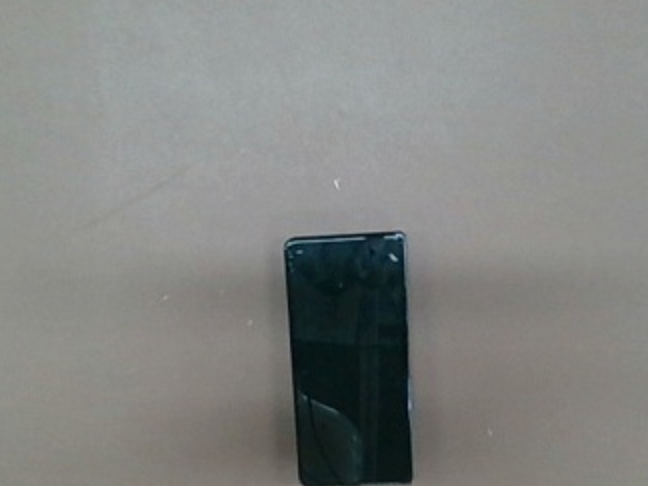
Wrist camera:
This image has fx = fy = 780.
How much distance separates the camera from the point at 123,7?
45.1 cm
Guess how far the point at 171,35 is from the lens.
45.3 cm
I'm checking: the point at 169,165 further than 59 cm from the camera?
No
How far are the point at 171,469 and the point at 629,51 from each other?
36.9 cm
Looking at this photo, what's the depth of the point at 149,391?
47.3 cm
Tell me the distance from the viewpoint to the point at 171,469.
47.8 cm
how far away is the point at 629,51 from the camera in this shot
45.3 cm
